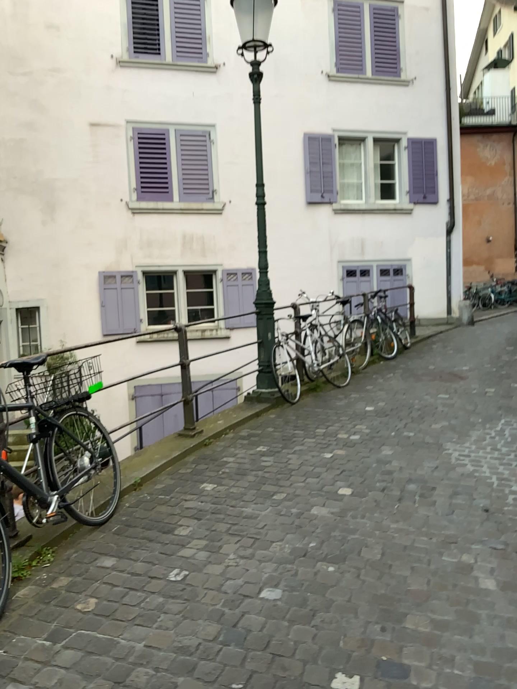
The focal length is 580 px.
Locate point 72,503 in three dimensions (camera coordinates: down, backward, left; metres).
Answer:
(0.96, -3.44, 1.11)

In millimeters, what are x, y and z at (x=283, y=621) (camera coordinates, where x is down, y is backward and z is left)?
(1124, -2324, -93)

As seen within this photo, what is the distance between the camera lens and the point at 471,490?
11.7 feet

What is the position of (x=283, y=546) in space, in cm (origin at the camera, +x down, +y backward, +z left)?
(104, -295, -12)

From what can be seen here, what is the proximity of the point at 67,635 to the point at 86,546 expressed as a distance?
2.35ft

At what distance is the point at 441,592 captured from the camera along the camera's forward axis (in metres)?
2.50

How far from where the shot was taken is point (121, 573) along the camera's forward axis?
8.93 feet

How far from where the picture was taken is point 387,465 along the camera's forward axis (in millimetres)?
4047

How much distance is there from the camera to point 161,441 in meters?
4.84

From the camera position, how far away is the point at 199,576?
268 cm

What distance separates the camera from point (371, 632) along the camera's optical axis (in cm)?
224

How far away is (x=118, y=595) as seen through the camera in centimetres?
255

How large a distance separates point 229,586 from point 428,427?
275 centimetres

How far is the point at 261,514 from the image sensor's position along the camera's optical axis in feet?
11.0

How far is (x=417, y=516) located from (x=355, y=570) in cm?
69

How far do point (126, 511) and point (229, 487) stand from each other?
2.26ft
